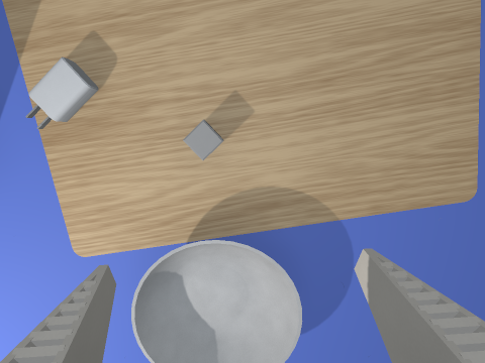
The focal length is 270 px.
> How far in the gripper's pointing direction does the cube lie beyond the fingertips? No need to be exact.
Roughly 13 centimeters ahead of the tips.
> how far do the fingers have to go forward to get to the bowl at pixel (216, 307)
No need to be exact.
7 centimeters.
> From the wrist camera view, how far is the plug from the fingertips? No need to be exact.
Around 20 centimeters, I'd say.
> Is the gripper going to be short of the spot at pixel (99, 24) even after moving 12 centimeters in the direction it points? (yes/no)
yes
